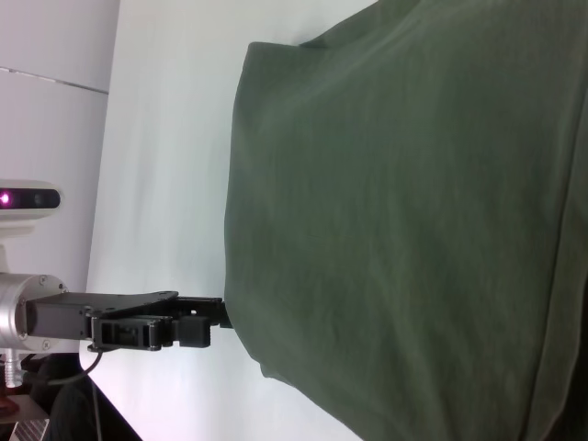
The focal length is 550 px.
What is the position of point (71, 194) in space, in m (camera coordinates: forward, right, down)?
(0.877, -0.357, -0.044)

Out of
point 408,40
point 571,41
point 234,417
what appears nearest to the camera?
point 571,41

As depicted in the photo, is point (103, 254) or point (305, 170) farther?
point (103, 254)

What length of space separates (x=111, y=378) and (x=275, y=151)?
0.43 metres

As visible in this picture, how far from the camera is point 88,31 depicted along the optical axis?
86.5cm

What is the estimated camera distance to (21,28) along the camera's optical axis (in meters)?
0.81

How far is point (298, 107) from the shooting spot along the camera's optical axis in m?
0.37

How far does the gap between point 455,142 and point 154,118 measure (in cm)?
46.0

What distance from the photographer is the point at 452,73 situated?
0.27m

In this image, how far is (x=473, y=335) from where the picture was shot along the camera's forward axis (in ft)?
0.81

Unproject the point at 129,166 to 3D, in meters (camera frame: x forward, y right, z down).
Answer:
(0.713, -0.217, -0.071)

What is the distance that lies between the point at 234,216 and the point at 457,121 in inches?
7.98

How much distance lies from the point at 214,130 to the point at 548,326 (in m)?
0.36

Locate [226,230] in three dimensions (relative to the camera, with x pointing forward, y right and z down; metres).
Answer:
(0.428, -0.056, 0.006)

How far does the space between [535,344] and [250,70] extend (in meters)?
0.28

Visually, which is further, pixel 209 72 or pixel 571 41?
pixel 209 72

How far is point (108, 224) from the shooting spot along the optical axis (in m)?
0.76

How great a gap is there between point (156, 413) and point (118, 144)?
1.222 feet

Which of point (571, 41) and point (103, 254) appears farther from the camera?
point (103, 254)

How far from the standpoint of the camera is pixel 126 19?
78.8cm

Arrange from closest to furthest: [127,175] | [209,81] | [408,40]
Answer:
[408,40]
[209,81]
[127,175]

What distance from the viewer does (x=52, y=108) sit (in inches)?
33.58

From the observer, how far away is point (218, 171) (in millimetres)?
498
